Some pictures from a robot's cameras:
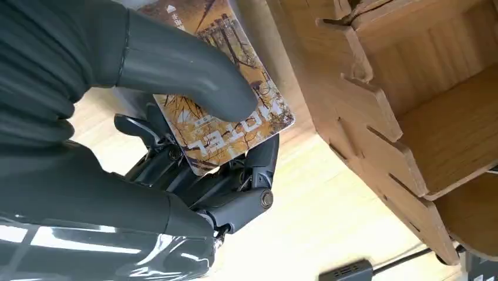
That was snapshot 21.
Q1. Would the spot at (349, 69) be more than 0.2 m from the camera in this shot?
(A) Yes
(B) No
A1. B

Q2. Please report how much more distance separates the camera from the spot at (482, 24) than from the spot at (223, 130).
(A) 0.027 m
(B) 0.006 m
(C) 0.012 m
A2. A

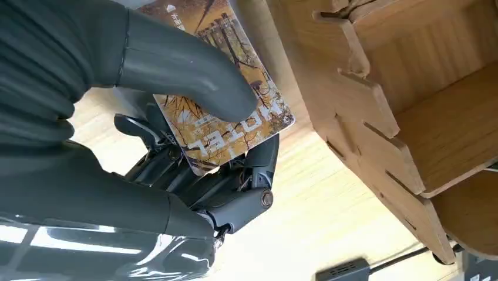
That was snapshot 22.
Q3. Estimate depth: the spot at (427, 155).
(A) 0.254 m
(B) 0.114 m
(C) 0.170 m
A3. B

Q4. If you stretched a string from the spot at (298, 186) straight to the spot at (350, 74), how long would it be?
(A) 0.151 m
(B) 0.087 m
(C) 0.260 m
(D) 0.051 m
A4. A

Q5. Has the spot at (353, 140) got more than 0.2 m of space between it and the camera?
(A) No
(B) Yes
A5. A

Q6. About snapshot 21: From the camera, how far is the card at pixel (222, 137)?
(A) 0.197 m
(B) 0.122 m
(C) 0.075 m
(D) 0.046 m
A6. B

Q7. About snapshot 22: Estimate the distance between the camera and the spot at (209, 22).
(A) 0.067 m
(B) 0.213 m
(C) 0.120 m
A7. C

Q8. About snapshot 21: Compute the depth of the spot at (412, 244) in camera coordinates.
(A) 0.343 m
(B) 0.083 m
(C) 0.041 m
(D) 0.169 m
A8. A

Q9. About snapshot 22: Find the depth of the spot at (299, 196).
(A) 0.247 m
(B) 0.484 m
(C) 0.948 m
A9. A

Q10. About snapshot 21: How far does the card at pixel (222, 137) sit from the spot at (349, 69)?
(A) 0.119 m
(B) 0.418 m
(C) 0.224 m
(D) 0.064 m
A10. D

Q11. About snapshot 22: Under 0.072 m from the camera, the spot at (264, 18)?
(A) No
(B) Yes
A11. A

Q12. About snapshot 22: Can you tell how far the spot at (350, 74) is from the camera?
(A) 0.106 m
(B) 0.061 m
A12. A

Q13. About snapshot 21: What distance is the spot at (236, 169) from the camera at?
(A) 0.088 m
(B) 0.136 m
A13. B

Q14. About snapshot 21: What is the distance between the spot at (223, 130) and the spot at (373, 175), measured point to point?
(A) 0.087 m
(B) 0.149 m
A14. A

